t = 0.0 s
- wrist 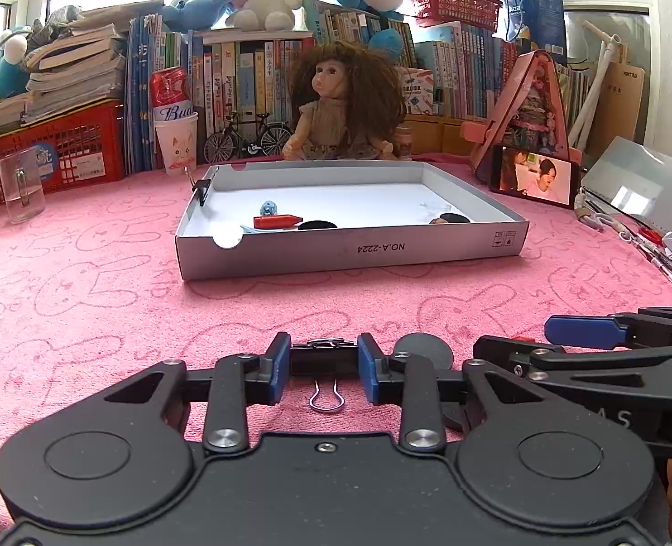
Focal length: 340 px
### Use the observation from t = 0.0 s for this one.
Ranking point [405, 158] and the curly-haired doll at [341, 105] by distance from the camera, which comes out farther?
Point [405, 158].

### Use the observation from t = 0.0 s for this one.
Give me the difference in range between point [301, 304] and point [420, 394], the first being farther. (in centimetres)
About 13.9 centimeters.

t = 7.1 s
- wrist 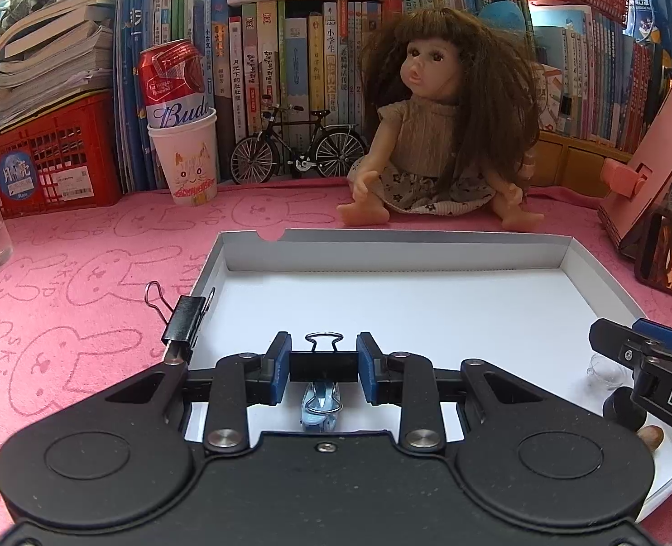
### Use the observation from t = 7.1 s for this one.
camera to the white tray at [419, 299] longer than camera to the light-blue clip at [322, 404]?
Yes.

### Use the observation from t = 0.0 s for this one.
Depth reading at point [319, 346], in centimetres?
About 15.4 centimeters.

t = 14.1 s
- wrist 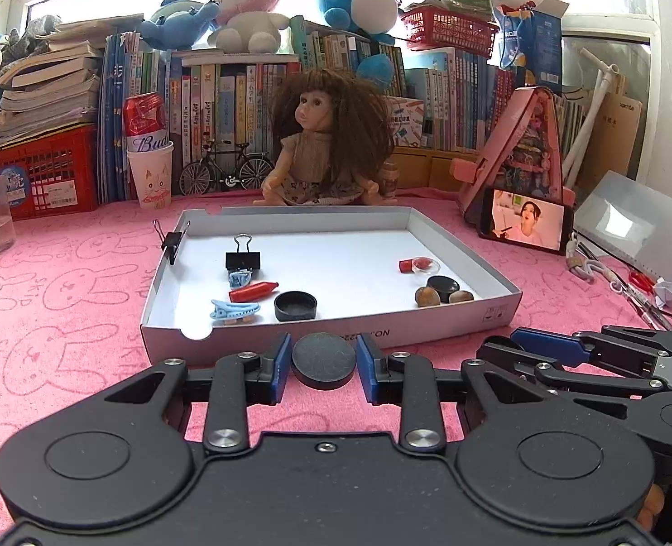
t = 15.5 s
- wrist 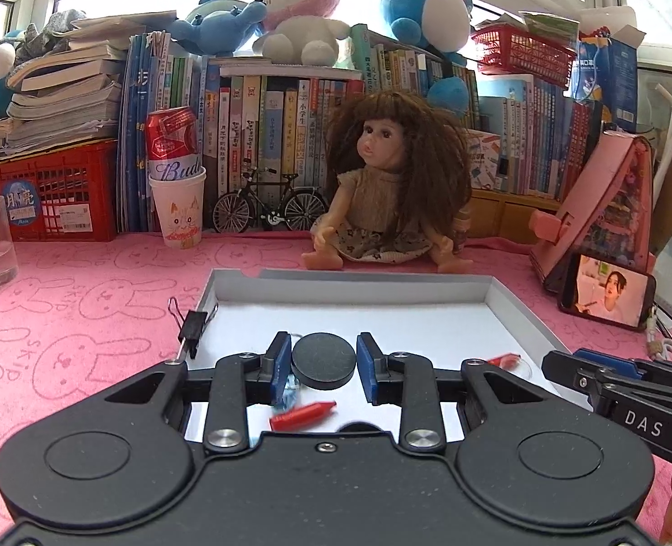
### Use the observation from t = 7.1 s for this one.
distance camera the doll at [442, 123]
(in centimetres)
About 30.4 centimeters.

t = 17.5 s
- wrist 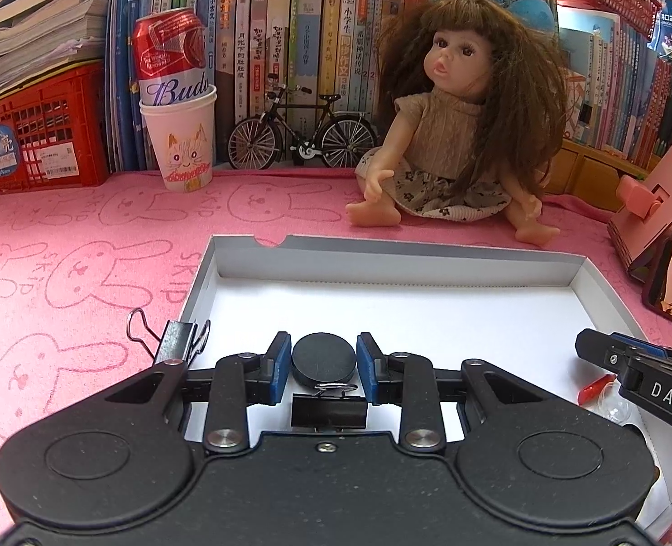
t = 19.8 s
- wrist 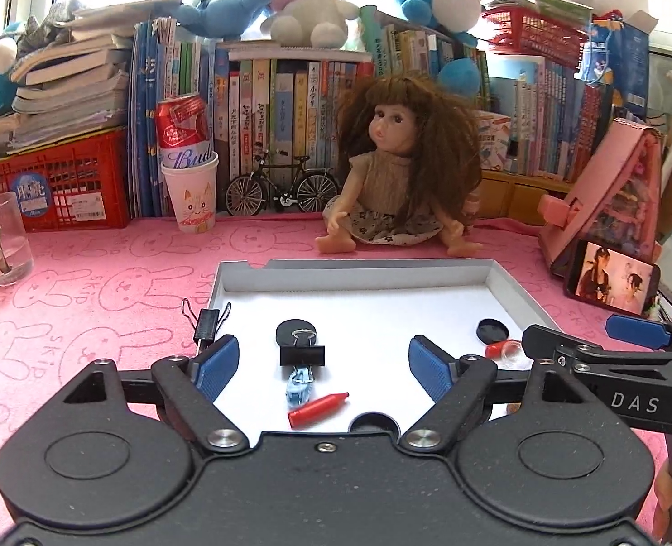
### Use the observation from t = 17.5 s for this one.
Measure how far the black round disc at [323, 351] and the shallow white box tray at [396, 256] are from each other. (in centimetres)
About 8.7 centimeters.

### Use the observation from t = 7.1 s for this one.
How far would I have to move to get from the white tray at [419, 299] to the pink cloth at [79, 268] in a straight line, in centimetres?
About 29.7 centimeters.

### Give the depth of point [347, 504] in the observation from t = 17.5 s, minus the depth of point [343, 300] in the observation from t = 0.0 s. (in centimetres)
-17.9 centimeters.

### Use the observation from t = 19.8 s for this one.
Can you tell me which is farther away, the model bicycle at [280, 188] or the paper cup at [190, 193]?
The model bicycle.

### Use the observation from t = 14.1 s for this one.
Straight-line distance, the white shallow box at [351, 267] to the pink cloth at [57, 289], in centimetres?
About 31.5 centimeters.

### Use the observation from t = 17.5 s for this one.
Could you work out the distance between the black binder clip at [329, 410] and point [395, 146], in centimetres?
About 24.7 centimeters.

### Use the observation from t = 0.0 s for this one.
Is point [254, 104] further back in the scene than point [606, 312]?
Yes.

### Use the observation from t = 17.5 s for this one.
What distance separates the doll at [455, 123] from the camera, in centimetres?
About 27.9 centimeters.

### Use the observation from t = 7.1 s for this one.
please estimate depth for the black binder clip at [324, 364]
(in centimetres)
About 14.3 centimeters.

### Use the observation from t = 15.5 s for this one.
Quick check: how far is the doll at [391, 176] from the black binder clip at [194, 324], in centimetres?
About 29.5 centimeters.

